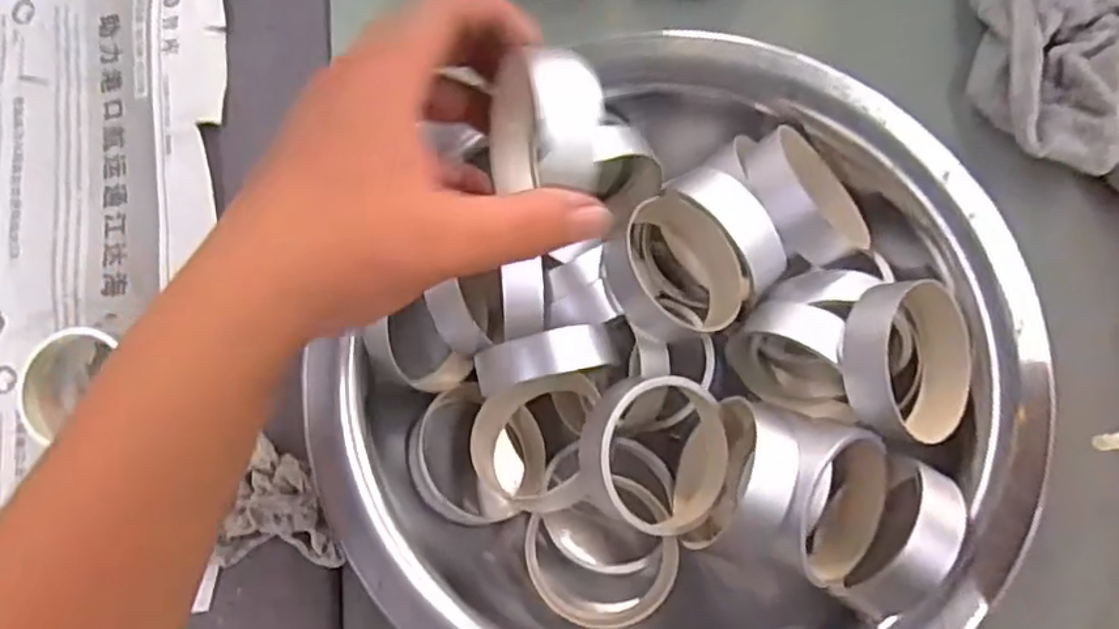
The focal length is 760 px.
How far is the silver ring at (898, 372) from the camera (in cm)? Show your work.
Edge pixels: (920, 279), (920, 445)
Physical span: about 6.9 cm
Apparent span = 445 - 279 = 166 px
Distance = focal length * physical span / apparent span = 760 * 6.9 / 166 = 31.6 cm
